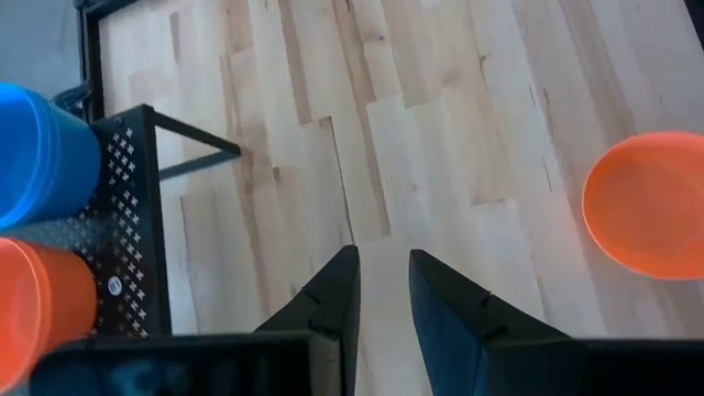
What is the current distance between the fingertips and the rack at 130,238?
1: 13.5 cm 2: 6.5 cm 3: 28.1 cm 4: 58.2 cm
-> 3
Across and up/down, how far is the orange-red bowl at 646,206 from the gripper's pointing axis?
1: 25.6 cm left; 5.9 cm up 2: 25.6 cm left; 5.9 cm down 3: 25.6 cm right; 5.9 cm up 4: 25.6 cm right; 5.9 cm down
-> 4
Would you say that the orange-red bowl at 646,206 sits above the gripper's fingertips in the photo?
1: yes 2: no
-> 1
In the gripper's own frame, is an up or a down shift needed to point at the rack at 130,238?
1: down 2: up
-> 1
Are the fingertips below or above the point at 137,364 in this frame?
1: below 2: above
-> 2
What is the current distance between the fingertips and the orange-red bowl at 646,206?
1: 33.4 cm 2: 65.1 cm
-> 1
